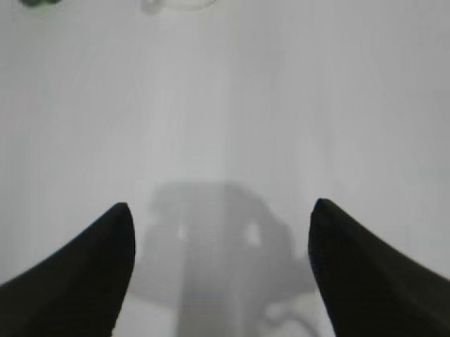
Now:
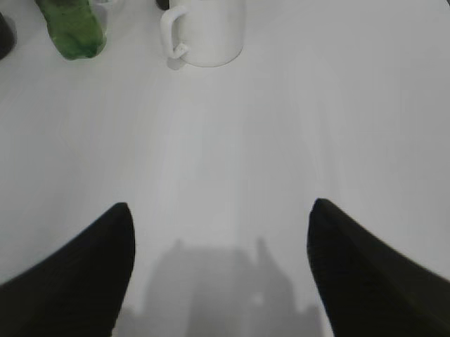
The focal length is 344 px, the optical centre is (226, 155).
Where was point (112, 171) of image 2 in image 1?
[90, 141]
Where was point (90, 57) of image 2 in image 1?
[53, 3]
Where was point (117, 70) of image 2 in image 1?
[85, 18]
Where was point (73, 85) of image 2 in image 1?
[36, 39]
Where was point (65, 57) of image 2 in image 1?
[23, 4]
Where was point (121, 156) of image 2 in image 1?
[98, 124]
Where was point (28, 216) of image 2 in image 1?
[1, 197]
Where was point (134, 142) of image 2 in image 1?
[112, 106]
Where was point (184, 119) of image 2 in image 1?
[167, 76]
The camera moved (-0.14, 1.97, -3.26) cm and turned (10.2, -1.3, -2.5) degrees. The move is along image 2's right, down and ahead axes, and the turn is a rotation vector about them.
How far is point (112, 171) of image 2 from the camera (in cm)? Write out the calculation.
Same point in image 1: (90, 141)
Lens distortion: small
Corrected for the turn = (90, 141) rotated by (-10.2, 1.3, 2.5) degrees = (97, 197)
Disparity in y = 197 - 171 = 26 px
Pixels from centre = 197 - 155 = 42 px
Depth = (focal length * move down - pixels from centre * move ahead) / disparity = (344 * 1.97 - 42 * (-3.26)) / 26 = (677.68 - (-136.92)) / 26 = 814.6 / 26 = 31.3 cm
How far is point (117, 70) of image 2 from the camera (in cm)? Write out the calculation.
Same point in image 1: (85, 18)
Lens distortion: small
Corrected for the turn = (85, 18) rotated by (-10.2, 1.3, 2.5) degrees = (106, 80)
Disparity in x = 106 - 117 = -11 px
Pixels from centre = 106 - 226 = -120 px
Depth = (focal length * move right - pixels from centre * move ahead) / disparity = (344 * (-0.14) - (-120) * (-3.26)) / (-11) = (-48.16 - 391.2) / (-11) = -439.36 / (-11) = 39.9 cm
